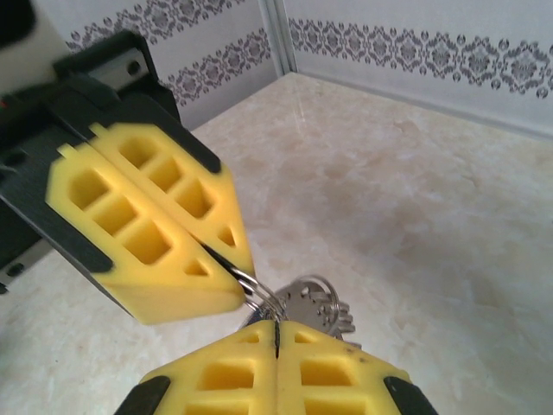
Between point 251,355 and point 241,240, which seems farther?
point 241,240

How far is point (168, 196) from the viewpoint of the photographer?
0.333 ft

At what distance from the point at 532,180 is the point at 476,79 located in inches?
7.48

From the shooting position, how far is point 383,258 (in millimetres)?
382

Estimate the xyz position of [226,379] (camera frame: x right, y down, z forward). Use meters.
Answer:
(-0.011, 0.037, 0.073)

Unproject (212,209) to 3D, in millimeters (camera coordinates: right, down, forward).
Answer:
(-20, 0, 105)

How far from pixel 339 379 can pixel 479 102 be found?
57.8 centimetres

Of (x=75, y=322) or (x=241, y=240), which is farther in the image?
(x=75, y=322)

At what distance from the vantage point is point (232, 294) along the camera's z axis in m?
0.098

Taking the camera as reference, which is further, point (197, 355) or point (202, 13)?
point (202, 13)

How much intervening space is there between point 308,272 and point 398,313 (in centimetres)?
10.8

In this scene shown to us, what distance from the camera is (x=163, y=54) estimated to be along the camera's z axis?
669 millimetres

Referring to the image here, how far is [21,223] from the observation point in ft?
0.390

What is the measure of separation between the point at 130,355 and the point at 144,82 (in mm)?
332

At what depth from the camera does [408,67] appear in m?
0.588

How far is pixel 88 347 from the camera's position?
1.299 ft

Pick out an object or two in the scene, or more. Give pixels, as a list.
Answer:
- keys [327,309]

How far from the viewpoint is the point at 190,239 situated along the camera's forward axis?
9.8cm
